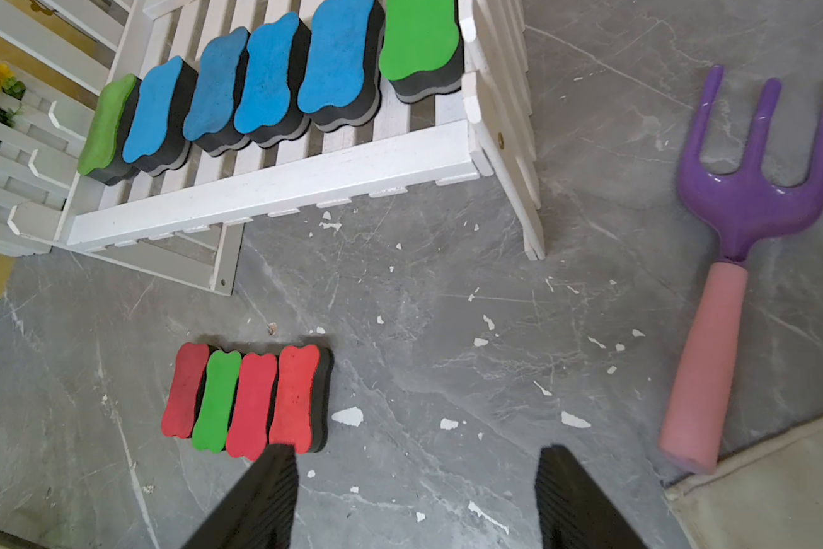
The purple garden fork at pixel x=754, y=210 sits 25.6 cm from the gripper's fingertips.
The remaining forward travel before the fingers are even with the green eraser at pixel x=225, y=360 is 20.6 cm.
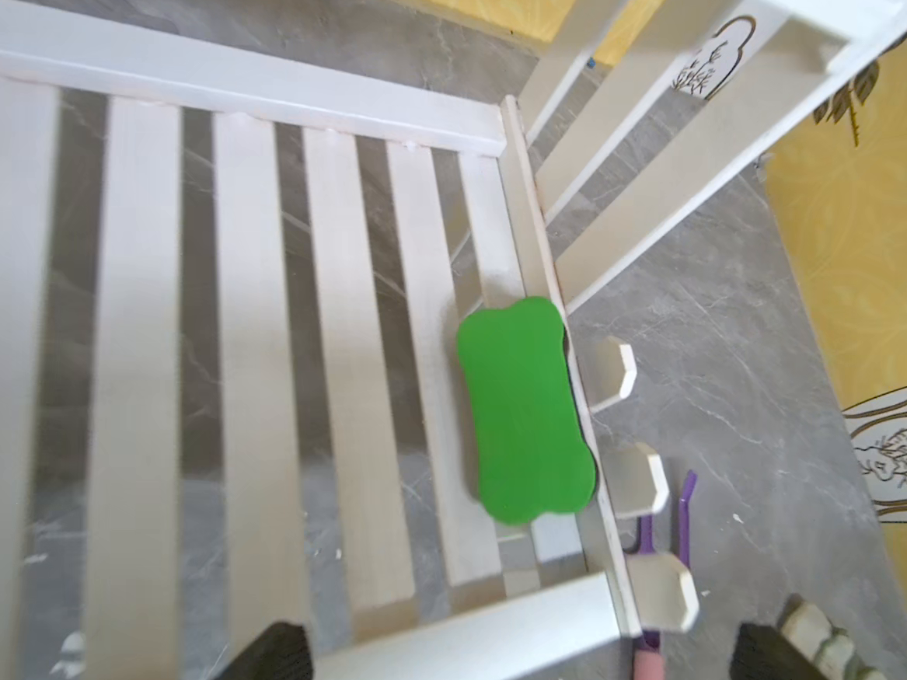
The green eraser at pixel x=537, y=469 sits 7.9 cm from the gripper's fingertips.
